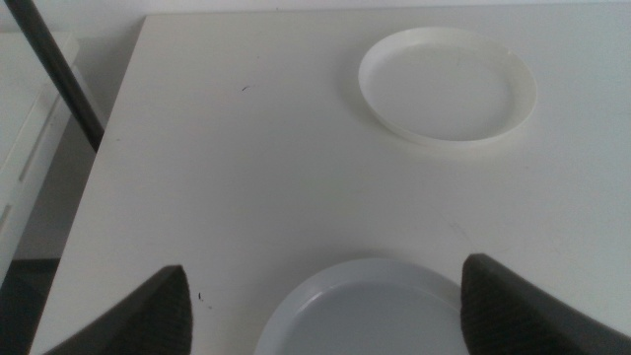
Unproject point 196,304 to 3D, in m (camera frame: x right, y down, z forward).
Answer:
(-0.095, 0.095, 0.343)

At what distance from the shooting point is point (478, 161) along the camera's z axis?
1.402 feet

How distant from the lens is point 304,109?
1.557 feet

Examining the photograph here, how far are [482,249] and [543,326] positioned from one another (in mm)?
303

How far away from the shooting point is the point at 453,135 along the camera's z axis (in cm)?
44.9

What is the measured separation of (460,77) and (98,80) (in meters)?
0.511

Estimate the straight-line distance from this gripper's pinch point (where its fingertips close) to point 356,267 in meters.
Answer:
0.228

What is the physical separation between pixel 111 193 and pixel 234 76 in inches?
7.46

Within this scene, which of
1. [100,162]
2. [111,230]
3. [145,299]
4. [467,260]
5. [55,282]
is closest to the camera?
[145,299]

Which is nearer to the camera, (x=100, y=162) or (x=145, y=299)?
(x=145, y=299)

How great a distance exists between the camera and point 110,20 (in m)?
0.587

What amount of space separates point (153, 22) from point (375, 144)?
1.145ft

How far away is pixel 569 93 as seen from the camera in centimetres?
48.7

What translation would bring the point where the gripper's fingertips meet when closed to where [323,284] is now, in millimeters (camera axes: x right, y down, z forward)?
(-1, 51, 219)

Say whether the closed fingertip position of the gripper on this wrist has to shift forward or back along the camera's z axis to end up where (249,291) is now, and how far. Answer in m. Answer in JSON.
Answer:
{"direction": "forward", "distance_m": 0.230}

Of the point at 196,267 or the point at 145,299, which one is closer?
the point at 145,299

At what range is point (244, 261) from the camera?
0.365 metres

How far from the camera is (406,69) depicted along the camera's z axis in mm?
515

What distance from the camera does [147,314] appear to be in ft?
0.297

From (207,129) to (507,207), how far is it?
297 mm

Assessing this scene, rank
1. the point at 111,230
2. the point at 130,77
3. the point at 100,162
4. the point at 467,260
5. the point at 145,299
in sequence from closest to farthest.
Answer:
the point at 145,299 < the point at 467,260 < the point at 111,230 < the point at 100,162 < the point at 130,77

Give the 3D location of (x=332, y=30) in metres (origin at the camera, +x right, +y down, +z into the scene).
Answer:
(0.016, -0.190, 0.567)

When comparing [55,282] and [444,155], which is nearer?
[55,282]

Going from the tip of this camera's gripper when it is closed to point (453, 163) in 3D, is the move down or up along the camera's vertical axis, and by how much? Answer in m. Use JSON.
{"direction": "up", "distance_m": 0.044}

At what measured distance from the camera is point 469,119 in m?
0.462

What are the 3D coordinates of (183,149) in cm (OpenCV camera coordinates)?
(-13.5, -3.0, 44.1)

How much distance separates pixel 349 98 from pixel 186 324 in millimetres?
399
